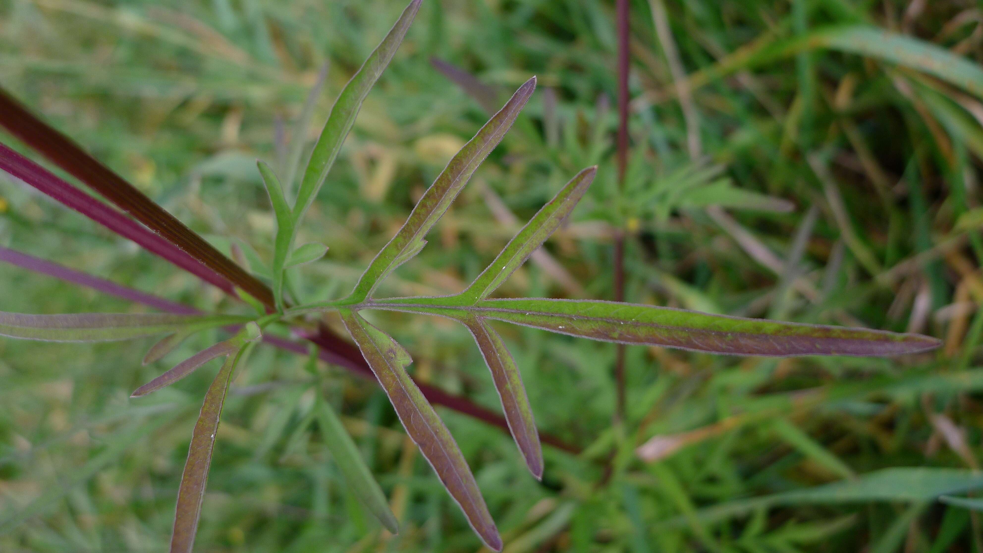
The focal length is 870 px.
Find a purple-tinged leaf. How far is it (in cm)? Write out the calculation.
Position in the image: (673, 328)
Endpoints: (370, 304), (933, 347)
Size in the image = √((933 − 370)² + (347 − 304)²) = 565 px
Actual size ≈ 7.0 cm
Distance from the camera = focal length × actual size / size in the image = 870 × 7.0 / 565 = 10.8 cm
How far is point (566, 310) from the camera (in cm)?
11.2
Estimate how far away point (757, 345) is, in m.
0.106
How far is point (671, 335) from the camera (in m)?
0.109
